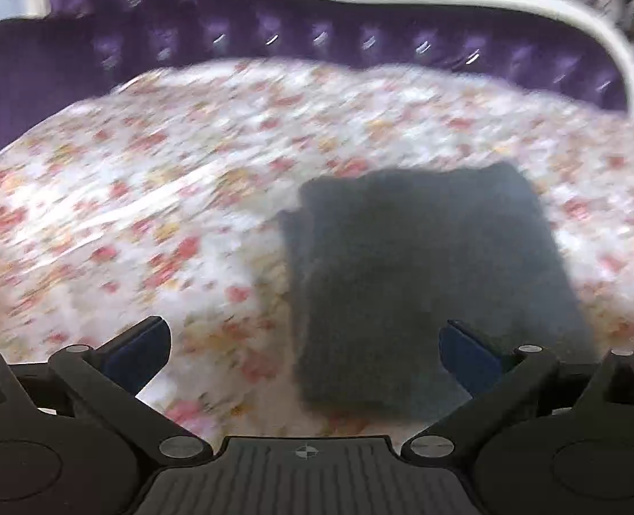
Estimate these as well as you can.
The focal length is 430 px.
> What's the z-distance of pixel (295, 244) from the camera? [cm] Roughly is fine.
The camera is 34 cm from pixel (295, 244).
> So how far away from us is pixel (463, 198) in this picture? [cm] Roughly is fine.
It's 39 cm away.
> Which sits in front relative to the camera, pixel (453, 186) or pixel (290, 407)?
Pixel (290, 407) is nearer the lens.
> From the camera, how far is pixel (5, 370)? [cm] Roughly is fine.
7 cm.
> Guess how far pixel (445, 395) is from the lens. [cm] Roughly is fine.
24 cm.
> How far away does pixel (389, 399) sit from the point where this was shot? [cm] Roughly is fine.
Around 24 cm.
